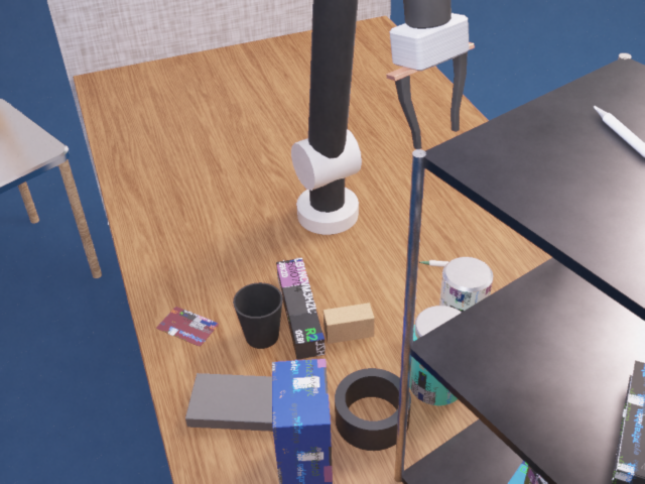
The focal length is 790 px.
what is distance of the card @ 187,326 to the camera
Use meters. 1.25
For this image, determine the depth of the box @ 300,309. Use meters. 1.22
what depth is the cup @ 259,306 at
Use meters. 1.23
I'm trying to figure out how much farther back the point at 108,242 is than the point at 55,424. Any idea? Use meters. 0.52
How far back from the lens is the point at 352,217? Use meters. 1.41
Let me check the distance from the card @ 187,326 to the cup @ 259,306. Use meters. 0.12
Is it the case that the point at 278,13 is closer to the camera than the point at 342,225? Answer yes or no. No.
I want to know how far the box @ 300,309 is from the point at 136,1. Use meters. 0.97
